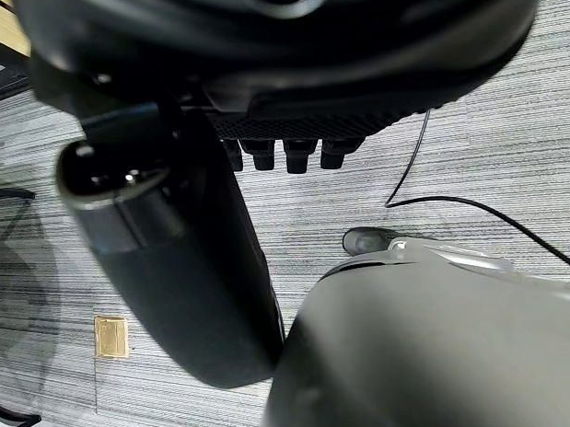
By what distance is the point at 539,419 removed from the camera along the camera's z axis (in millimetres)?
71

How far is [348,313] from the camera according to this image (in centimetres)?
10.7

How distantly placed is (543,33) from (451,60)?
76.2 centimetres

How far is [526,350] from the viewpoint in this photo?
92 mm

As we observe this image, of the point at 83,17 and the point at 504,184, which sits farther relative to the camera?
the point at 504,184

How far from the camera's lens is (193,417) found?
2.217ft

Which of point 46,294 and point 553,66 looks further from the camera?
point 46,294

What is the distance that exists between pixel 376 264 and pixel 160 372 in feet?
2.552

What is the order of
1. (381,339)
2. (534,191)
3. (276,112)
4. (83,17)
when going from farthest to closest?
(534,191), (381,339), (276,112), (83,17)

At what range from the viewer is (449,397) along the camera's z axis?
7.4 cm

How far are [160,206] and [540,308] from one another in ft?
0.480

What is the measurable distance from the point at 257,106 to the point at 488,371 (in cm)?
10.1

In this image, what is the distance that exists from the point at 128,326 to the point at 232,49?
2.883 ft

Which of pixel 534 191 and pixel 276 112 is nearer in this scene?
pixel 276 112

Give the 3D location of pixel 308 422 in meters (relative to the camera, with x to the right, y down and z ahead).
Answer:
(0.006, 0.057, 0.073)

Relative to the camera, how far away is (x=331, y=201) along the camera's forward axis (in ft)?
2.081

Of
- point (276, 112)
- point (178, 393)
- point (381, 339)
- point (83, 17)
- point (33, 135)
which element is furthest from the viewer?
point (33, 135)

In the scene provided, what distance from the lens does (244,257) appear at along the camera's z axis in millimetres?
70

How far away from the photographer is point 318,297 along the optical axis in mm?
121

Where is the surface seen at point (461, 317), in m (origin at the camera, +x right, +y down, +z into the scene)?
(0.069, 0.041, 0.108)

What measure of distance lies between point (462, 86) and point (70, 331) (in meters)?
1.061

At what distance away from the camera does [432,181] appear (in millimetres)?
586

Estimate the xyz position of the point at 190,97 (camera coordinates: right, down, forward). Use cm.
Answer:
(-2.0, -2.4, 5.9)
